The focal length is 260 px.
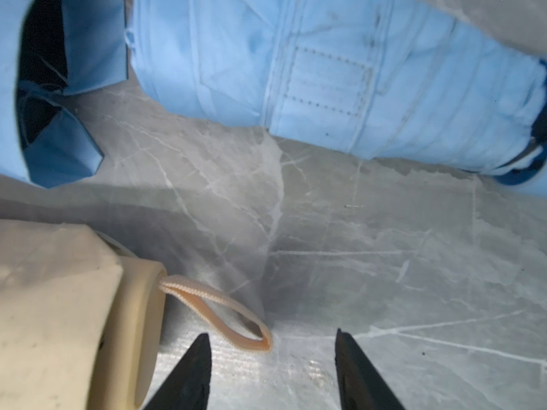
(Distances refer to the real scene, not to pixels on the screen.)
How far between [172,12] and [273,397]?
0.505 feet

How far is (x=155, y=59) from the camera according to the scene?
3.22 inches

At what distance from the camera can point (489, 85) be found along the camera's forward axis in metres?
0.090

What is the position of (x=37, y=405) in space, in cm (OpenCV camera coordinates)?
(-6.7, 5.3, 7.4)

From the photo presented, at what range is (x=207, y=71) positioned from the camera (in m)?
0.082

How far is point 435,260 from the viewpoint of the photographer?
12.7 centimetres

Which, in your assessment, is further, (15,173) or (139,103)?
(139,103)

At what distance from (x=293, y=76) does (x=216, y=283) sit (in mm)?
91

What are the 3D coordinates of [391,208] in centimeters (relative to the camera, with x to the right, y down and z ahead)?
(5.8, 0.1, 12.5)

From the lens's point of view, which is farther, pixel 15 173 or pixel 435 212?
pixel 435 212

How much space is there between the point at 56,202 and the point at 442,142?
0.535 ft

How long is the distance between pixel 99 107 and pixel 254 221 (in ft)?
0.280

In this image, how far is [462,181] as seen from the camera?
12.6 centimetres

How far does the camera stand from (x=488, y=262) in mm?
128

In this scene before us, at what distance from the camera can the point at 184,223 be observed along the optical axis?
12.2cm

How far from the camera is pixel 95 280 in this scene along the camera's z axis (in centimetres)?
8.4

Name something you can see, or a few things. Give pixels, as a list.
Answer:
- stiff handle (138, 334)

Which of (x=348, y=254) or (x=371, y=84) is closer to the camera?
(x=371, y=84)
